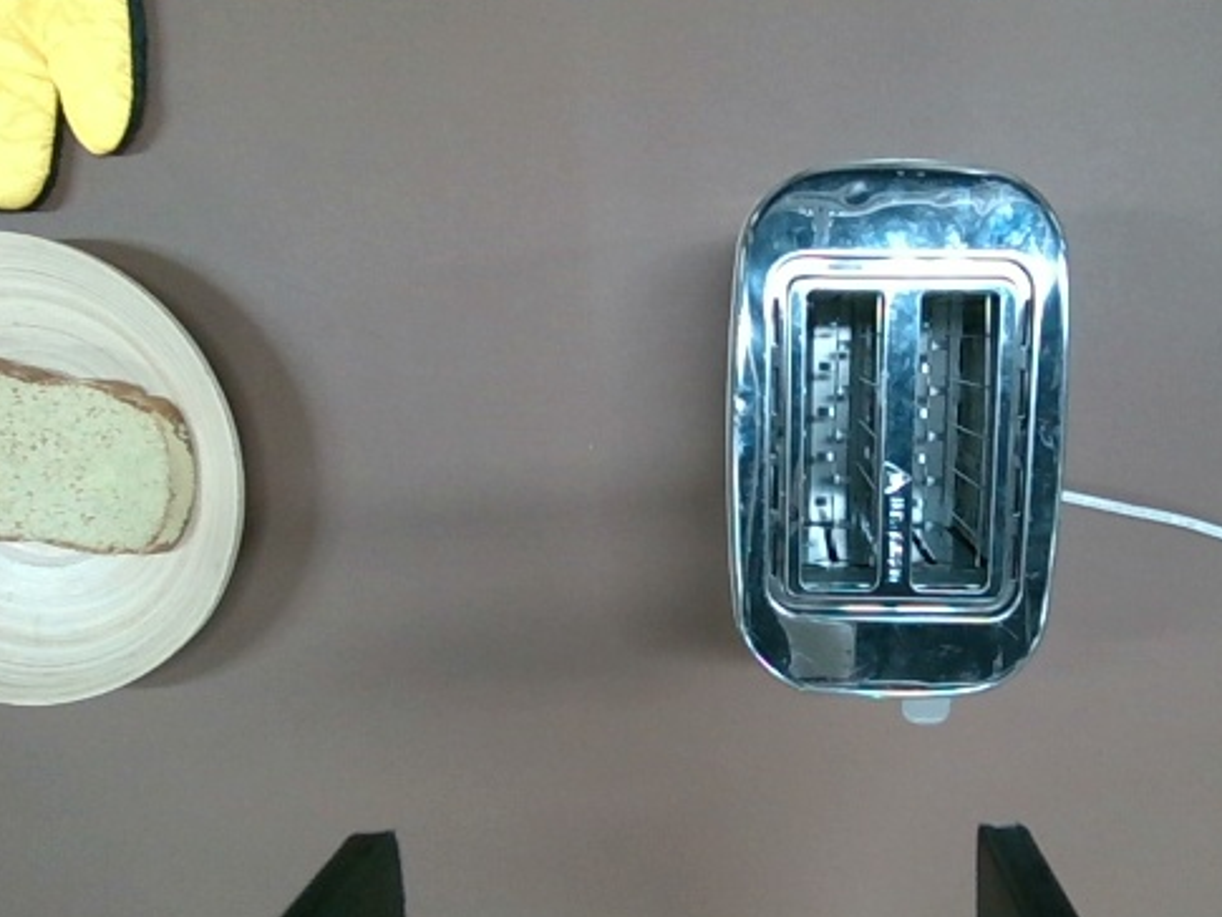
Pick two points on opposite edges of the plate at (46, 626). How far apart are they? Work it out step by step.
Actual size ≈ 28.5 cm
Opposite edges: (93, 258), (93, 696)
Apparent size = 696 - 258 = 438 px
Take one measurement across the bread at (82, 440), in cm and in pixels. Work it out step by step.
Actual size ≈ 11.1 cm
Opposite edges: (69, 547), (90, 382)
Apparent size = sqrt((90 - 69)^2 + (547 - 382)^2) = 166 px
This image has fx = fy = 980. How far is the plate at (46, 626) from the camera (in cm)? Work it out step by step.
Depth = focal length * actual size / apparent size = 980 * 28.5 / 438 = 63.8 cm
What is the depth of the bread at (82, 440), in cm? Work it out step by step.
Depth = focal length * actual size / apparent size = 980 * 11.1 / 166 = 65.5 cm
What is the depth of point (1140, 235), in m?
0.603
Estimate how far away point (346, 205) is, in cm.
61.6
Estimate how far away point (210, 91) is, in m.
0.607
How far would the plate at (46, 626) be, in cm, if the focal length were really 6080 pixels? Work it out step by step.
Depth = focal length * actual size / apparent size = 6080 * 28.5 / 438 = 395.6 cm
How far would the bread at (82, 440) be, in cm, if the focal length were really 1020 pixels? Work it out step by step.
Depth = focal length * actual size / apparent size = 1020 * 11.1 / 166 = 68.2 cm
